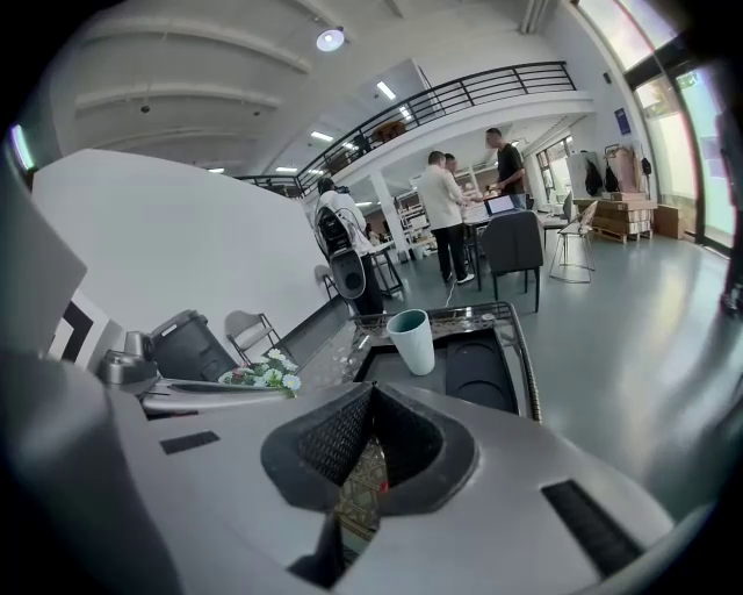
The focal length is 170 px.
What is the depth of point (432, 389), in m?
0.290
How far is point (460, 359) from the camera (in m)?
0.304
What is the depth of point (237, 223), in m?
1.910
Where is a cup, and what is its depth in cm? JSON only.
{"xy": [412, 341], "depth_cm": 29.1}
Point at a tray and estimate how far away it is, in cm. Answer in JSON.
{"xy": [478, 371], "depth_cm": 26.2}
